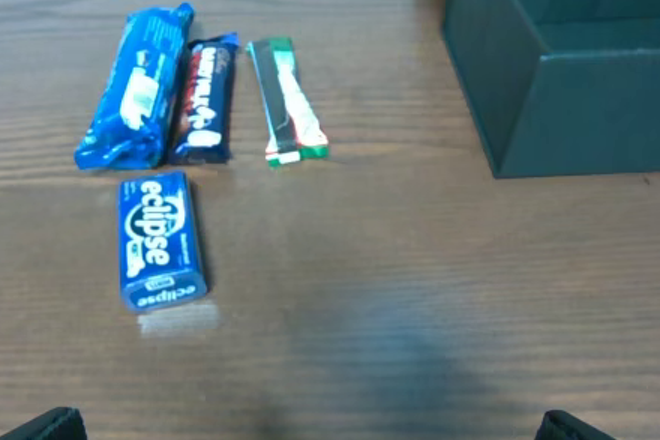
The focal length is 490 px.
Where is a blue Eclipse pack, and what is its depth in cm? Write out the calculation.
Position in the image: (159, 257)
Endpoints: (121, 247), (196, 234)
Span in the image = sqrt((196 - 121)^2 + (247 - 234)^2) = 76 px
True span ≈ 3.8 cm
Distance = focal length * true span / span in the image = 490 * 3.8 / 76 = 24.5 cm
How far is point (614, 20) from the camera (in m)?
0.39
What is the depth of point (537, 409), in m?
0.21
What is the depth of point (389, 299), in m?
0.24
